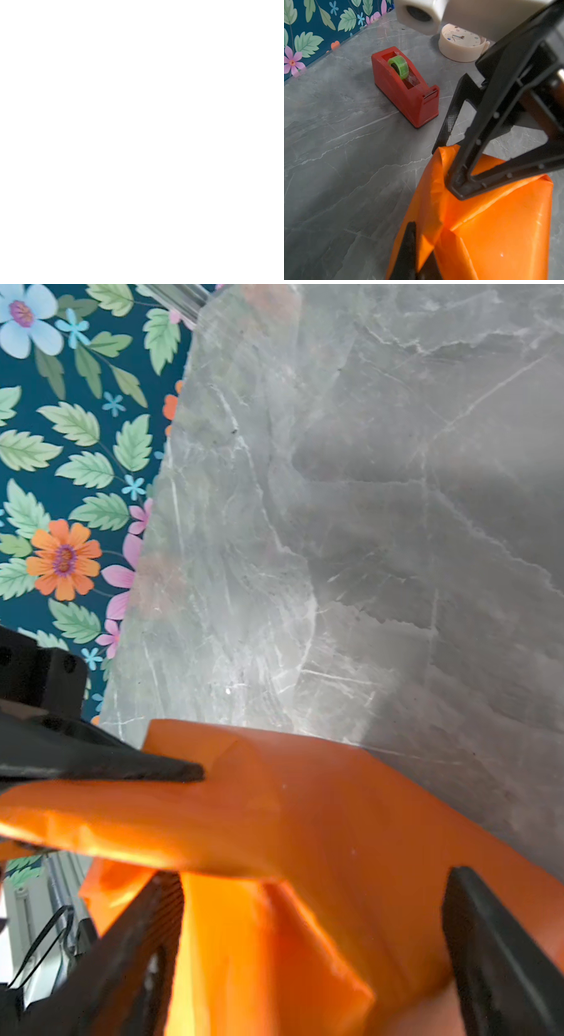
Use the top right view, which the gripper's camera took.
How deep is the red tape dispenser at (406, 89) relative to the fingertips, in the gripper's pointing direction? 9in
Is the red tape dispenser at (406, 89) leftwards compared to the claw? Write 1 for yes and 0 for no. 1
